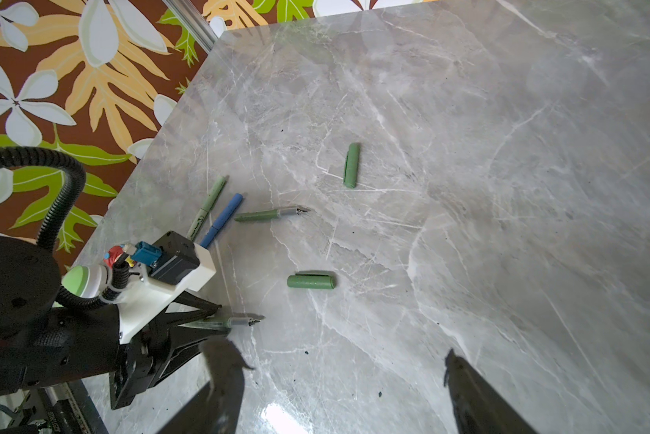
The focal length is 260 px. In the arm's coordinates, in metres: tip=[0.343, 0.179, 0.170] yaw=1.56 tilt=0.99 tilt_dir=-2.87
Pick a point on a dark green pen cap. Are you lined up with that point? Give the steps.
Dark green pen cap: at (301, 280)
Going straight down, the gripper lands at: (410, 366)
Error right in the image ≈ -0.108 m
Error up in the image ≈ 0.081 m
Image right, in the arm's axes = (cos(yaw), sin(yaw)) = (cos(1.56), sin(1.56)) = (0.011, 1.000)
Image up, in the arm's axes = (-sin(yaw), cos(yaw)) = (-1.000, 0.011)
Move = error right · image right + error up · image up = -0.108 · (0.011, 1.000) + 0.081 · (-1.000, 0.011) = (-0.082, -0.107) m
Target = tip + move = (0.343, 0.179) + (-0.082, -0.107) = (0.261, 0.072) m
Length of the move = √((-0.082)² + (-0.107)²) = 0.135 m
Lined up (within 0.02 m)? 0.135 ≥ 0.02, so no
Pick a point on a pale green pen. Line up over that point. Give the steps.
Pale green pen: at (220, 182)
Going straight down, the gripper lands at: (410, 366)
Error right in the image ≈ -0.272 m
Error up in the image ≈ 0.251 m
Image right, in the arm's axes = (cos(yaw), sin(yaw)) = (cos(1.56), sin(1.56)) = (0.011, 1.000)
Image up, in the arm's axes = (-sin(yaw), cos(yaw)) = (-1.000, 0.011)
Move = error right · image right + error up · image up = -0.272 · (0.011, 1.000) + 0.251 · (-1.000, 0.011) = (-0.254, -0.269) m
Target = tip + move = (0.343, 0.179) + (-0.254, -0.269) = (0.089, -0.090) m
Length of the move = √((-0.254)² + (-0.269)²) = 0.370 m
Lined up already (within 0.02 m)? 0.370 ≥ 0.02, so no
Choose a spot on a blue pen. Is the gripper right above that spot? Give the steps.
Blue pen: at (235, 201)
Going straight down, the gripper lands at: (410, 366)
Error right in the image ≈ -0.231 m
Error up in the image ≈ 0.208 m
Image right, in the arm's axes = (cos(yaw), sin(yaw)) = (cos(1.56), sin(1.56)) = (0.011, 1.000)
Image up, in the arm's axes = (-sin(yaw), cos(yaw)) = (-1.000, 0.011)
Move = error right · image right + error up · image up = -0.231 · (0.011, 1.000) + 0.208 · (-1.000, 0.011) = (-0.211, -0.229) m
Target = tip + move = (0.343, 0.179) + (-0.211, -0.229) = (0.132, -0.050) m
Length of the move = √((-0.211)² + (-0.229)²) = 0.311 m
Lined up (within 0.02 m)? 0.311 ≥ 0.02, so no
